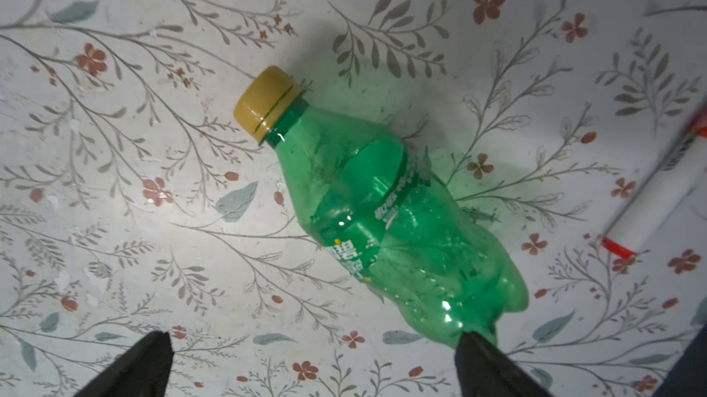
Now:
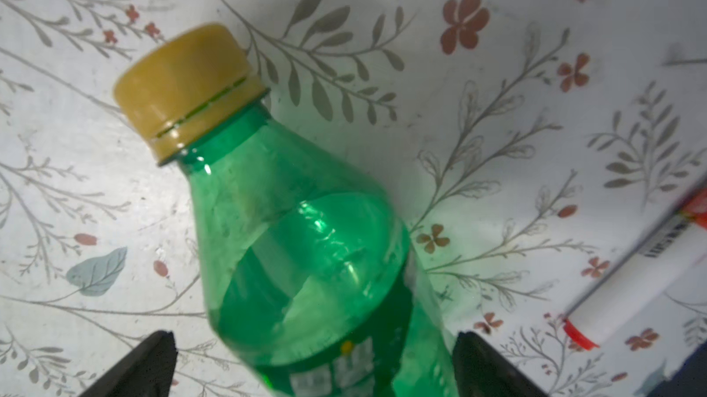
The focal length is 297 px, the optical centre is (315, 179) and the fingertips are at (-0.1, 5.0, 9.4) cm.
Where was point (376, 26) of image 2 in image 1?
[428, 10]
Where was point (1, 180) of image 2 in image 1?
[186, 135]
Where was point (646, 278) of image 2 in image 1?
[667, 189]
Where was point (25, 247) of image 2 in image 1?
[193, 183]
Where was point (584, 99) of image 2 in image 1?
[586, 46]
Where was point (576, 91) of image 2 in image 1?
[579, 41]
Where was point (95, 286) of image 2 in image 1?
[233, 213]
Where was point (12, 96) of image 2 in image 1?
[202, 77]
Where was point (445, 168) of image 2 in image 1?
[484, 107]
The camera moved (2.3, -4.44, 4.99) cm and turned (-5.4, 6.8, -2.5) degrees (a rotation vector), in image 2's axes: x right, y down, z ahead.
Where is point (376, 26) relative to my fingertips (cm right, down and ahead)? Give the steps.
Match in image 1: (428, 10)
Lens distortion: small, but non-square pixels can throw off triangulation
Depth: about 9.6 cm
Right of the camera: about 2.0 cm
Down from the camera: about -4.7 cm
From the fingertips = (right, down, depth) - fingertips = (2.0, -4.7, 9.6) - (-0.1, 5.0, 9.4) = (2.1, -9.7, 0.2) cm
Is that point where the fingertips would close? no
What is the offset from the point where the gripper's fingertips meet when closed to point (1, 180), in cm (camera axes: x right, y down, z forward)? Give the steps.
Match in image 1: (186, 135)
Lens distortion: small
Without the rotation = (186, 135) rotated by (5.4, -6.8, 2.5) degrees = (141, 95)
Disparity in x = 141 - 1 = 140 px
Pixels from centre = 141 - 315 = -174 px
Depth = (focal length * move right - pixels from centre * move ahead) / disparity = (297 * 2.3 - (-174) * 4.99) / 140 = (683.1 - (-868.26)) / 140 = 1551.36 / 140 = 11.1 cm
Right of the camera = (x - centre x) * depth / focal length = (1 - 315) * 11.1 / 297 = -11.7 cm
Down from the camera = (y - centre y) * depth / focal length = (180 - 179) * 11.1 / 297 = 0.0 cm
From the fingertips = (right, down, depth) - fingertips = (-11.7, 0.0, 11.1) - (-0.1, 5.0, 9.4) = (-11.6, -5.0, 1.7) cm
Is that point where the fingertips would close? no
